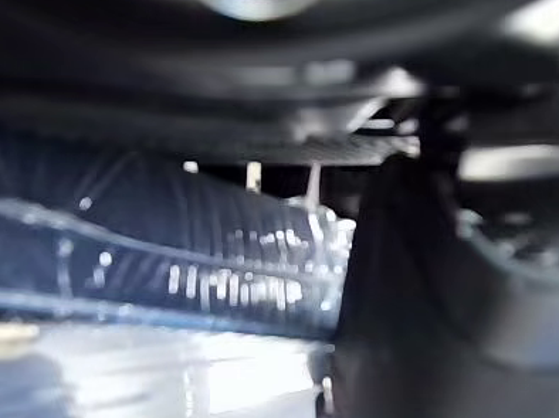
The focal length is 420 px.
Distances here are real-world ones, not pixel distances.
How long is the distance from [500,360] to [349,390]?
0.034m

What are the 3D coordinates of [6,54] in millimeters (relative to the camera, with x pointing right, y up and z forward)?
(-31, 18, 48)

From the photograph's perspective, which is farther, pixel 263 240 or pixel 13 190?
pixel 263 240

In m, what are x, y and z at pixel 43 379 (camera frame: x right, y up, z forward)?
(-0.049, -0.035, 0.081)

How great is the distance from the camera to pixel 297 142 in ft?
0.233

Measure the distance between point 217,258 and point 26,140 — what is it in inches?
1.69

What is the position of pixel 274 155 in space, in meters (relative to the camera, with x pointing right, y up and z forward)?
(-0.001, 0.009, 0.078)

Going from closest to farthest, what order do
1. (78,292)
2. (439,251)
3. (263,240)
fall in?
(439,251), (78,292), (263,240)

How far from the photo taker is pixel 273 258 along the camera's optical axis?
0.100 meters

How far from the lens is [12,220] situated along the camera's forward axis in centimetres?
6.7

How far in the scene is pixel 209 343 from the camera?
0.087 meters

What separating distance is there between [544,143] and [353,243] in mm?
29

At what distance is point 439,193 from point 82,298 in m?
0.058

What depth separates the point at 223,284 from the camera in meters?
0.090

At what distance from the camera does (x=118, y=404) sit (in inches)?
3.84

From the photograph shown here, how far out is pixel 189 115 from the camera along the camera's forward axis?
0.056m

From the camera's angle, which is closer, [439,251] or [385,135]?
[439,251]

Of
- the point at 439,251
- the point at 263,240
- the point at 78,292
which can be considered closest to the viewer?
the point at 439,251

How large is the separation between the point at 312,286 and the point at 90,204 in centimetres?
5.3

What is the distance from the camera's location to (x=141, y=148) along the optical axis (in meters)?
0.065

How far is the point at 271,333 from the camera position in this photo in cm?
9.5

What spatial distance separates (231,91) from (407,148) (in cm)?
3.5
